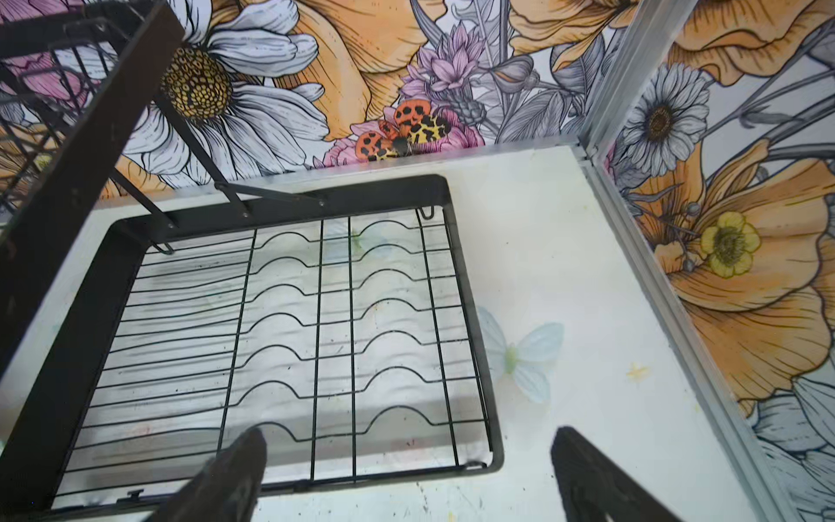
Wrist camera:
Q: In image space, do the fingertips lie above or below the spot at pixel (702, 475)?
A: Above.
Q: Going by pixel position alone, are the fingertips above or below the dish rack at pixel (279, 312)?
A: Below.
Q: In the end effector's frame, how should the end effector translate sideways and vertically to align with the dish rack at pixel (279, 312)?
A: Left: 14.2 cm; down: 9.3 cm.
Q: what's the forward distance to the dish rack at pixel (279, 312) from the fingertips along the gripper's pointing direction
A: 21.6 cm.
